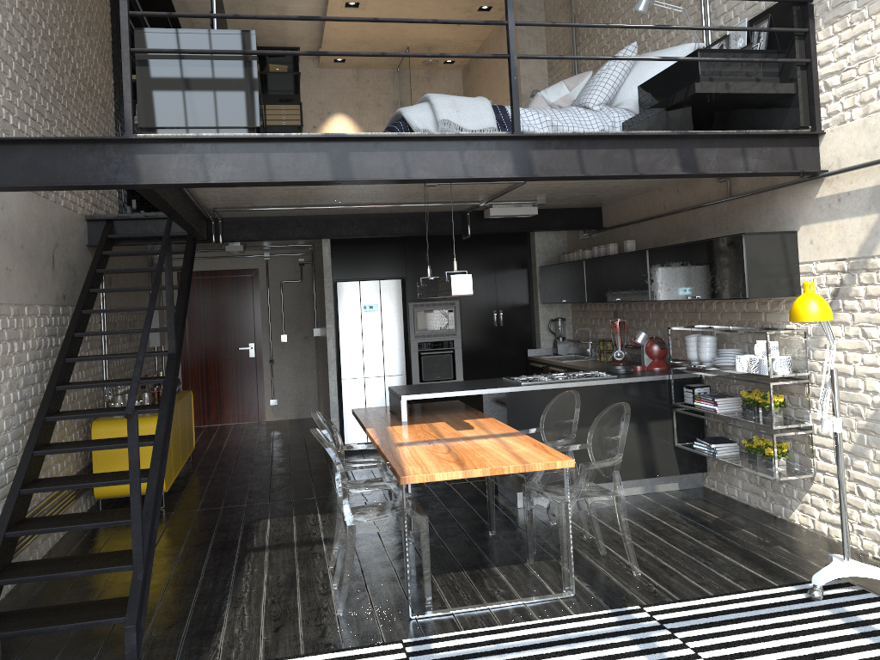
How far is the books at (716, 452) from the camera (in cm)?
559.7
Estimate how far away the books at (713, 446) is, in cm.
559.8
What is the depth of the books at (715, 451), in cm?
559.6
